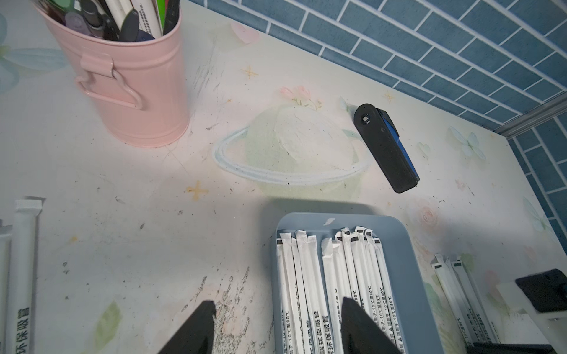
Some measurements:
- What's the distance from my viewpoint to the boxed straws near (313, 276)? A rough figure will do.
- The depth of the boxed straws near (313, 276) is 0.23 metres.
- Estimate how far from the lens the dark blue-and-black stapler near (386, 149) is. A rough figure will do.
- Measured from the camera, the dark blue-and-black stapler near (386, 149) is 0.34 metres away.
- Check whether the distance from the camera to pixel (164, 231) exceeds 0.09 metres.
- yes
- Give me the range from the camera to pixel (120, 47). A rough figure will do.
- Pixel (120, 47) has a depth from the camera of 0.14 metres.
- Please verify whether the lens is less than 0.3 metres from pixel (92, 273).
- yes
